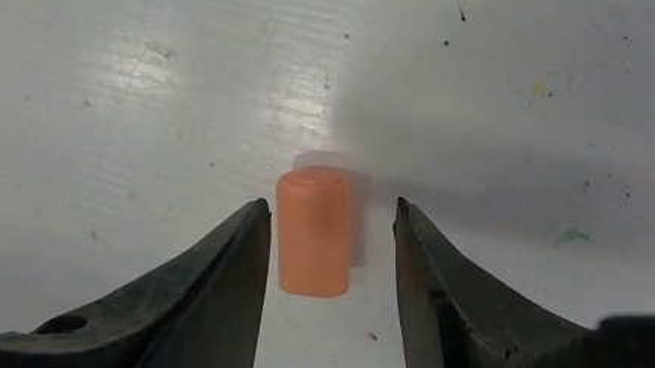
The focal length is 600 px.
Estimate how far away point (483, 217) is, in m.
0.20
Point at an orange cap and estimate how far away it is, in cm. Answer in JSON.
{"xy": [313, 193], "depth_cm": 18.6}
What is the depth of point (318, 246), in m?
0.19
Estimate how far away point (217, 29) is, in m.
0.19
